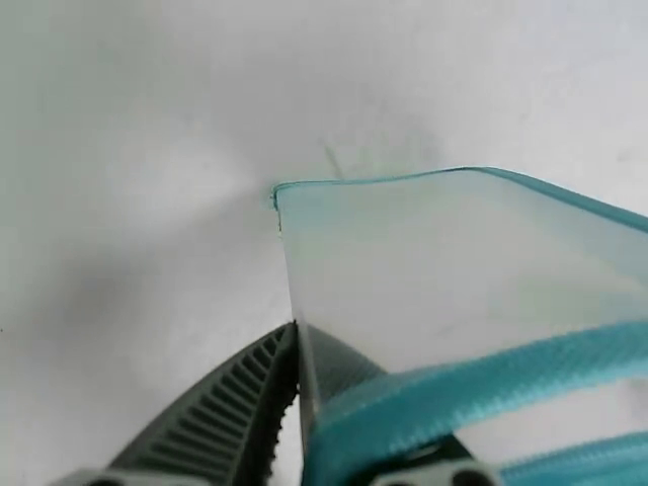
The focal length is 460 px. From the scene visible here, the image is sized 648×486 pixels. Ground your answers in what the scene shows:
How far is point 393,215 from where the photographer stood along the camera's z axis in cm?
25.1

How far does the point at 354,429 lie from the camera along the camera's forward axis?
0.09 metres

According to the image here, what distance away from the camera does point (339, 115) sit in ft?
0.95

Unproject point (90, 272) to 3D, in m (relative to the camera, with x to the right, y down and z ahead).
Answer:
(-0.144, 0.016, 0.283)

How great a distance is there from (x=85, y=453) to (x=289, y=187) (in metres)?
0.21

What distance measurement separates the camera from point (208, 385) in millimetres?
104

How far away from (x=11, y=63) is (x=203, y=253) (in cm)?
16.8

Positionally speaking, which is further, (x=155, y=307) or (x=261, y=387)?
(x=155, y=307)

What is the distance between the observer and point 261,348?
124mm

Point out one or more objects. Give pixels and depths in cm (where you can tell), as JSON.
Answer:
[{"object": "blue zipper band", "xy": [456, 396]}, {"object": "white table", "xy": [123, 152], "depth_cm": 28.5}, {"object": "pouch", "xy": [425, 274]}]

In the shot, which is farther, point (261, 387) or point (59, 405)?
point (59, 405)

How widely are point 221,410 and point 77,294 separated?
0.745ft

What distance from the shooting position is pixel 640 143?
0.30 meters

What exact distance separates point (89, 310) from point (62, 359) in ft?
0.11

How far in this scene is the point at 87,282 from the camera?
0.28m

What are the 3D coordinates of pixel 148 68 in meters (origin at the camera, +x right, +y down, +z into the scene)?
(-0.110, -0.111, 0.287)

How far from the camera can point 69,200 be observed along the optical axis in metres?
0.28
